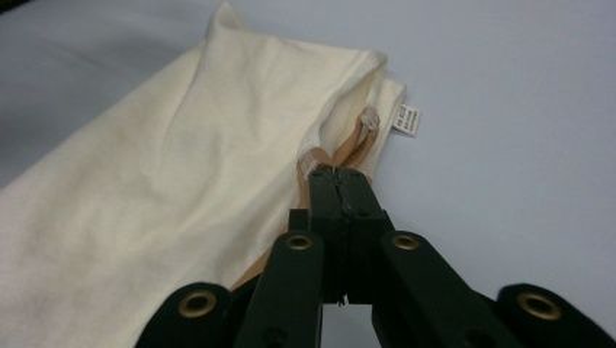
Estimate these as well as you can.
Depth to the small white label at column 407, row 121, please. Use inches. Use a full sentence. In camera coordinates, the small white label at column 407, row 121 has a depth of 6.7 in.
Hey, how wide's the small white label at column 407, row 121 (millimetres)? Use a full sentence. Width-wise, the small white label at column 407, row 121 comes in at 13 mm.
